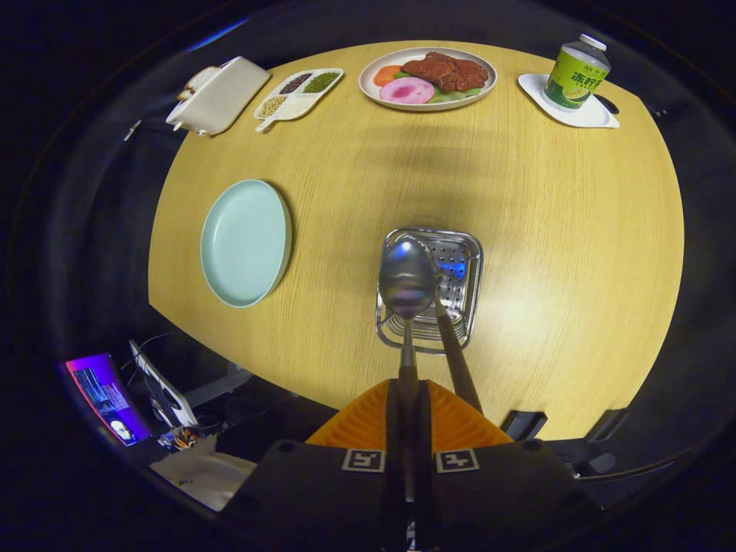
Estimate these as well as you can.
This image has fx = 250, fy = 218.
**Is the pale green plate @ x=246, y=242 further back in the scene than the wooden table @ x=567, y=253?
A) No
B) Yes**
B

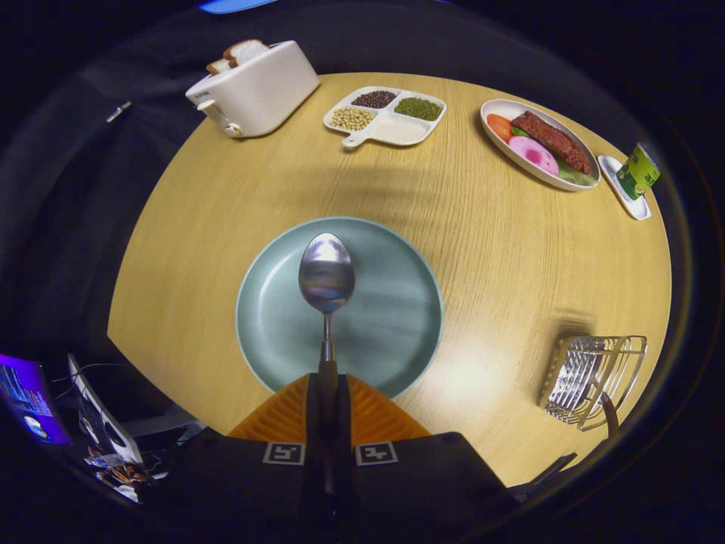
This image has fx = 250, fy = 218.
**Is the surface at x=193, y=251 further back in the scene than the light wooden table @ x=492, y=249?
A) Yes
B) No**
A

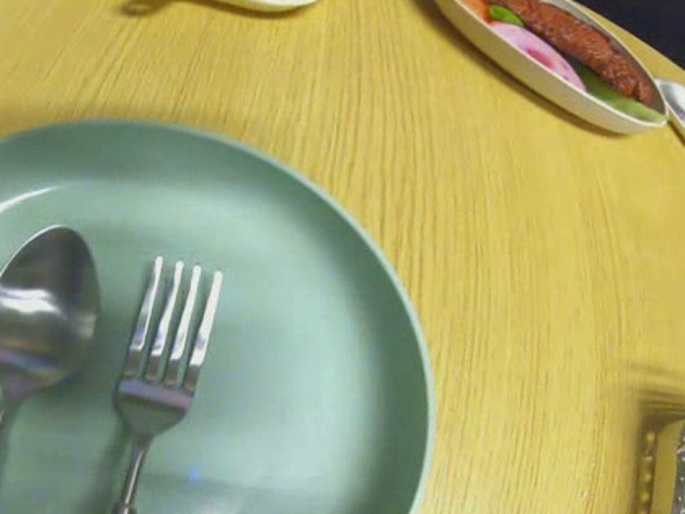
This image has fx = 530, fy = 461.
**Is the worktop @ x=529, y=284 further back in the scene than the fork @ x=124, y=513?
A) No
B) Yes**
B

